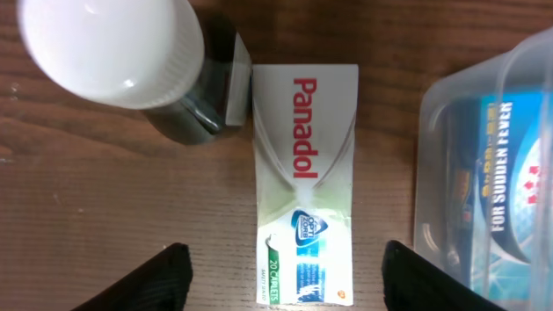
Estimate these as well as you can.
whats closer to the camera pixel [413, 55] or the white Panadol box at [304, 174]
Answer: the white Panadol box at [304, 174]
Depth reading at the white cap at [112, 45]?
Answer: roughly 5 cm
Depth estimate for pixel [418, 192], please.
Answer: roughly 16 cm
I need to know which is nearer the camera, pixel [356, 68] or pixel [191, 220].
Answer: pixel [356, 68]
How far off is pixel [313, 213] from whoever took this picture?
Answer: roughly 14 cm
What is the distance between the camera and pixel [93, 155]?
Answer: roughly 17 cm
